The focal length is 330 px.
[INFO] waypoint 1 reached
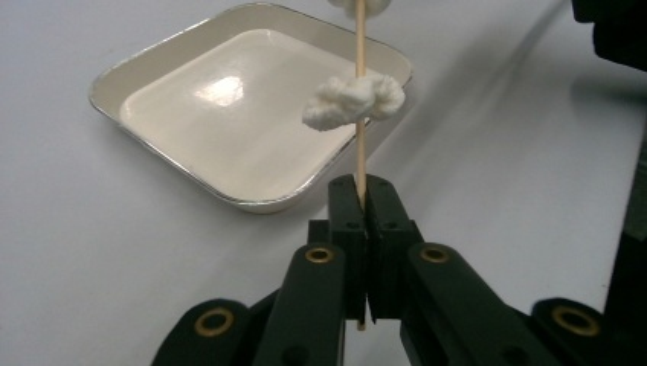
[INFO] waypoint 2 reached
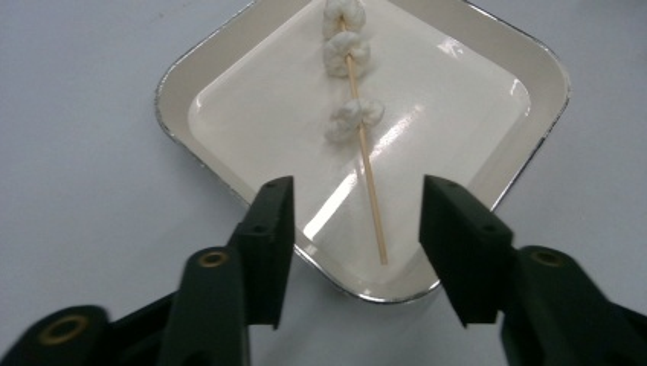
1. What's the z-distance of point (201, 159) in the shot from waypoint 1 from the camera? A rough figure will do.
Estimated at 7 in.
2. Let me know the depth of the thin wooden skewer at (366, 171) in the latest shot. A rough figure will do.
The depth is 6 in.
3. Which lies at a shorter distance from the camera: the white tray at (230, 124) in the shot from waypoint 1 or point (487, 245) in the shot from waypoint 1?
Point (487, 245) in the shot from waypoint 1 is closer.
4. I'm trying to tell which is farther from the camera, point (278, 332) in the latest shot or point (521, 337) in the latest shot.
Point (278, 332) in the latest shot lies farther out.
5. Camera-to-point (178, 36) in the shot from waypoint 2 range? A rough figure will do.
Roughly 7 in.
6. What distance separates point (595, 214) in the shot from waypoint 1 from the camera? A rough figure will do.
Around 6 in.
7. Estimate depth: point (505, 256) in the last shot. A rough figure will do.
About 3 in from the camera.
